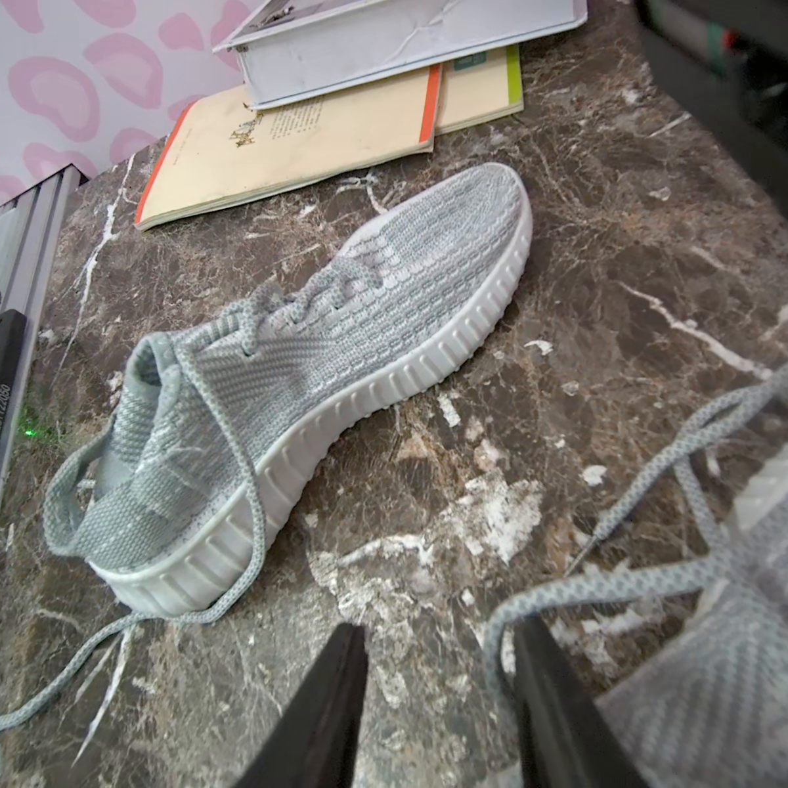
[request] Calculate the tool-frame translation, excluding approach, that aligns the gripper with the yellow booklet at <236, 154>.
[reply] Left 16.0 cm and up 9.1 cm
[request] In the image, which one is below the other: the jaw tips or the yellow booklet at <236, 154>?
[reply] The jaw tips
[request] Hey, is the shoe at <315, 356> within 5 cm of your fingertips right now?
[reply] No
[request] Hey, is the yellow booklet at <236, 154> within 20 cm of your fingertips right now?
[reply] No
